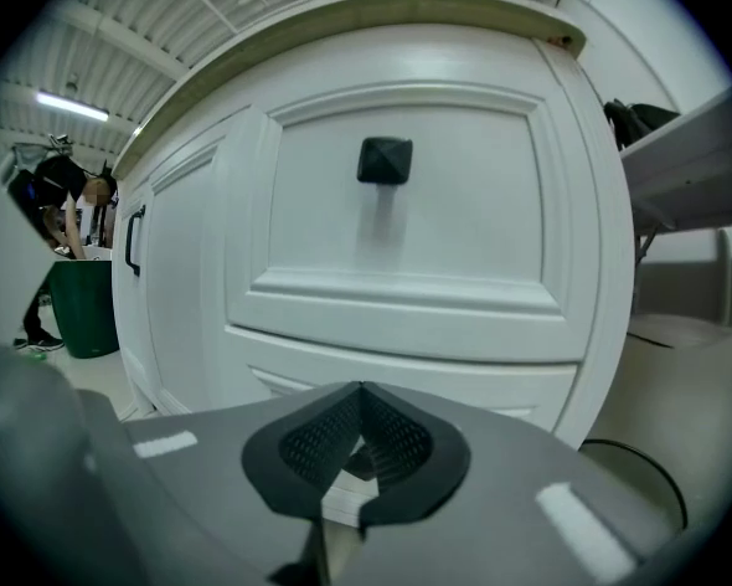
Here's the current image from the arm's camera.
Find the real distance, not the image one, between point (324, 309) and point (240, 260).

8.6cm or so.

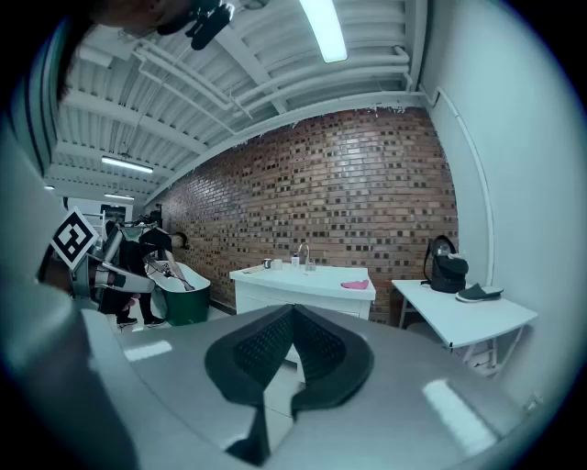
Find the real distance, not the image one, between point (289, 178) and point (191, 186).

205.3cm or so.

